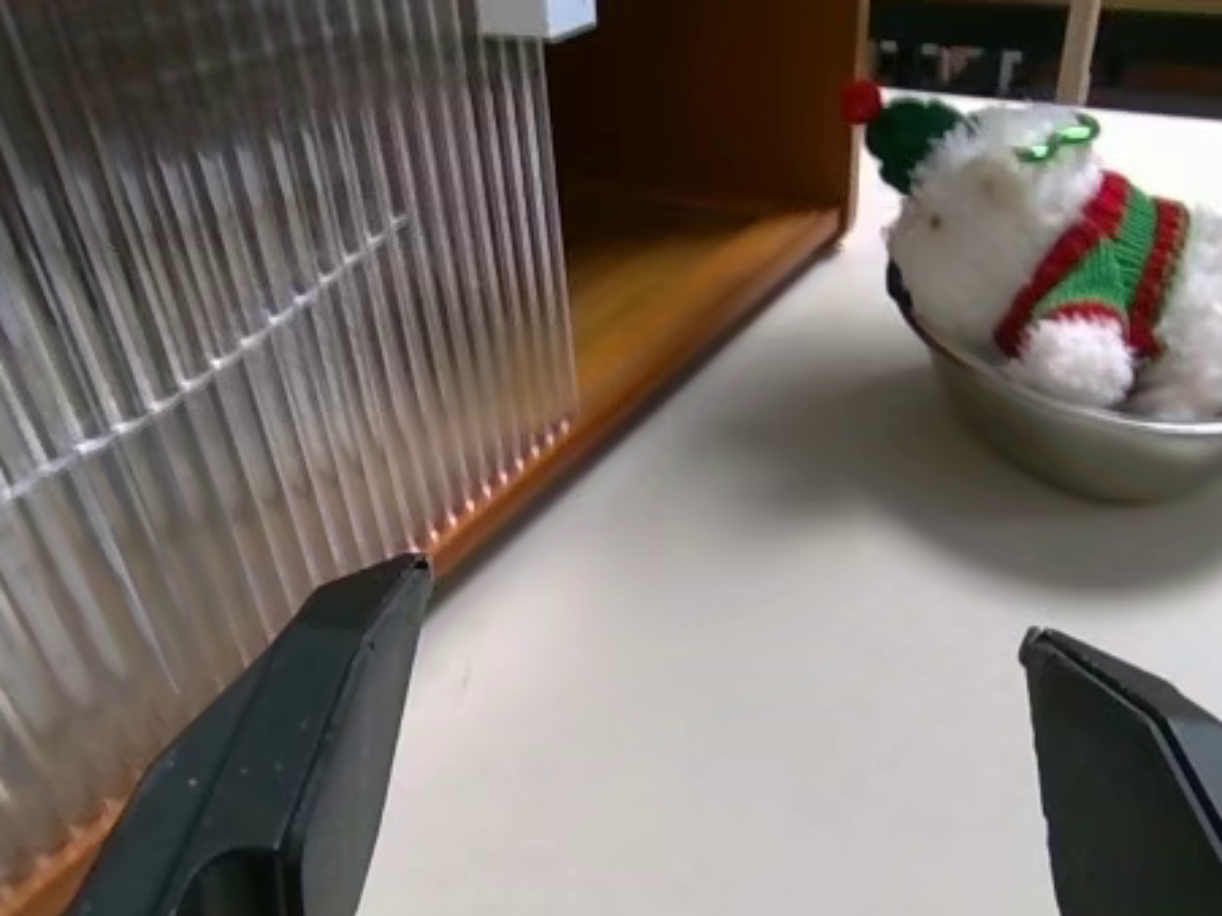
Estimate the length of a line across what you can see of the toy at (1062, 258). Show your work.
Physical size ≈ 6.8 cm
Edges: (1019, 382), (1099, 157)
Size in the image = √((1099 - 1019)² + (382 - 157)²) = 239 px
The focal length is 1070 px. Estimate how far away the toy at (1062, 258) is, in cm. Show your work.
Distance from the camera = focal length · physical size / size in the image = 1070 · 6.8 / 239 = 30.4 cm
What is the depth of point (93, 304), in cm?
17.9
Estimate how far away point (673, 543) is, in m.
0.305
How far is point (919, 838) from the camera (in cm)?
22.1
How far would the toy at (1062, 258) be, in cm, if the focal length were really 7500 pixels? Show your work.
Distance from the camera = focal length · physical size / size in the image = 7500 · 6.8 / 239 = 213.4 cm
